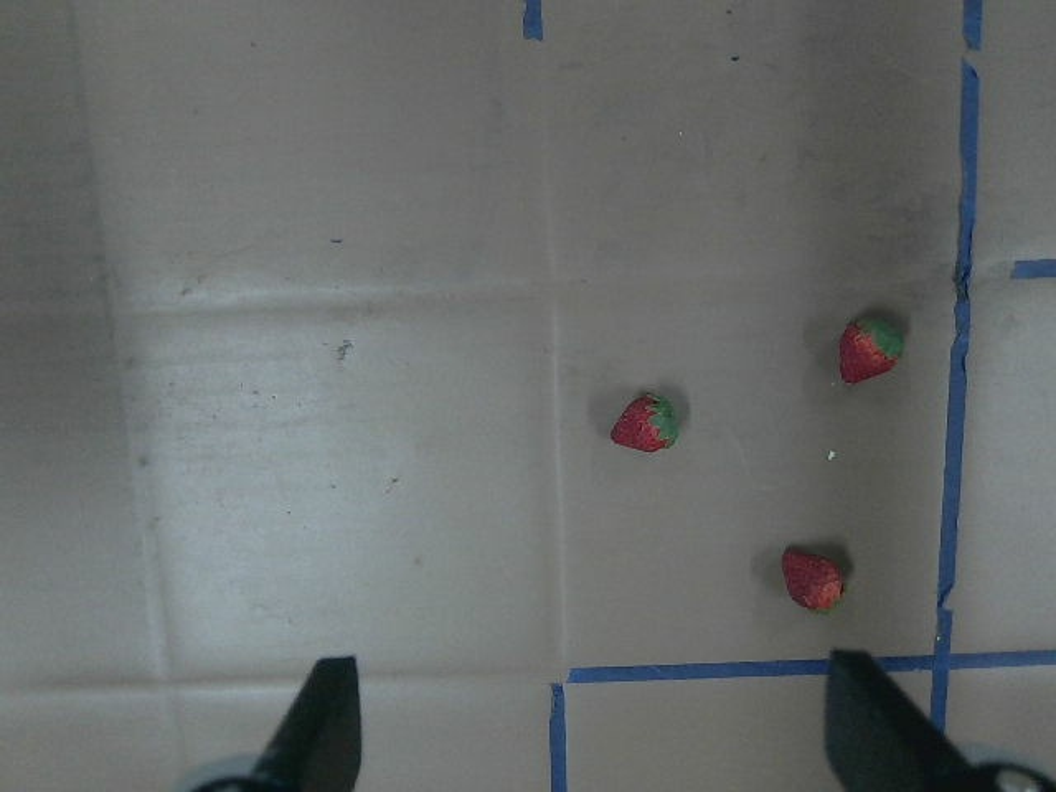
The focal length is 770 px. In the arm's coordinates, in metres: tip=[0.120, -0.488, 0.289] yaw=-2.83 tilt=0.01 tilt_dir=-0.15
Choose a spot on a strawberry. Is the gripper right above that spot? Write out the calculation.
Strawberry: at (647, 428)
Where the gripper would land: (559, 446)
Error right in the picture ≈ 0.048 m
Error up in the picture ≈ 0.014 m
Picture right, in the arm's axes = (cos(yaw), sin(yaw)) = (cos(-2.83), sin(-2.83)) = (-0.952, -0.307)
Picture up, in the arm's axes = (-sin(yaw), cos(yaw)) = (0.307, -0.952)
Move = error right * picture right + error up * picture up = 0.048 * (-0.952, -0.307) + 0.014 * (0.307, -0.952) = (-0.041, -0.028) m
Target = tip + move = (0.120, -0.488) + (-0.041, -0.028) = (0.079, -0.516) m
Distance to move = sqrt((-0.041)^2 + (-0.028)^2) = 0.050 m
Lined up (within 0.02 m)? 0.050 >= 0.02, so no
